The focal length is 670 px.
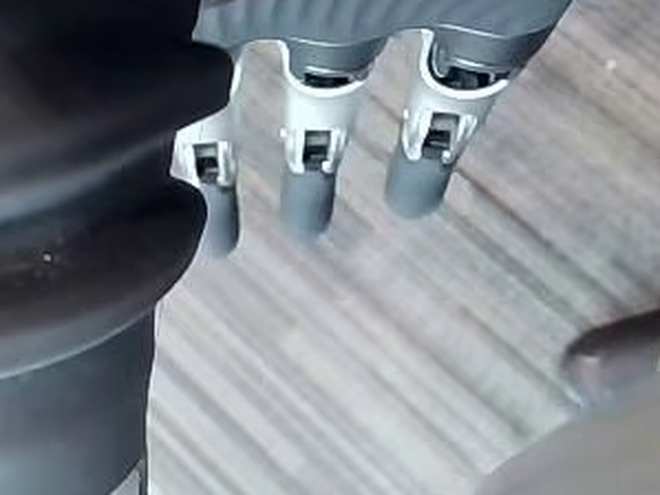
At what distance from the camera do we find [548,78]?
0.543 metres

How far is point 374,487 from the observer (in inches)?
23.34

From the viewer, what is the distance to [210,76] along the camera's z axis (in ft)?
0.210

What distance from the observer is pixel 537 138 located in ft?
1.795

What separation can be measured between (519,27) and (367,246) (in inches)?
18.53

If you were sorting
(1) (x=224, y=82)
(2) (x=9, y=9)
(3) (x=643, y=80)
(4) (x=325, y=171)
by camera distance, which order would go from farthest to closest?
(3) (x=643, y=80)
(4) (x=325, y=171)
(1) (x=224, y=82)
(2) (x=9, y=9)

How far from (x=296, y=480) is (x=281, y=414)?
0.064m

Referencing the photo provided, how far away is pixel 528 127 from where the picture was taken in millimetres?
548

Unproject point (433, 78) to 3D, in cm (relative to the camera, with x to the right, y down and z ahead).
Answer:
(2.1, -3.5, 14.4)

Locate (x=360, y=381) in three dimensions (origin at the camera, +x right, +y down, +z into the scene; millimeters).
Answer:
(26, 118, 591)

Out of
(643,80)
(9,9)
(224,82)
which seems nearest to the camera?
(9,9)

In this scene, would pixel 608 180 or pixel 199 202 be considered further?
pixel 608 180

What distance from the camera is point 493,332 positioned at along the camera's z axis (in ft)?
1.846

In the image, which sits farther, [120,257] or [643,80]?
[643,80]

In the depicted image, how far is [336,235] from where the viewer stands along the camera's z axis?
1.938 feet

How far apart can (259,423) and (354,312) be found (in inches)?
5.53

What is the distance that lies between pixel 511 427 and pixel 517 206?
0.592 feet

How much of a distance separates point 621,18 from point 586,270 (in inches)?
7.27

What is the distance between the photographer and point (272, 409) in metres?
0.611

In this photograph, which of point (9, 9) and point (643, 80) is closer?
point (9, 9)

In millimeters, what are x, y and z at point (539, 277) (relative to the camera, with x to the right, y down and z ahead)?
(163, 25, 552)

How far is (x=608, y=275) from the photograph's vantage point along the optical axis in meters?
0.540

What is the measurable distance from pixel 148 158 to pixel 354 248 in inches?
20.74
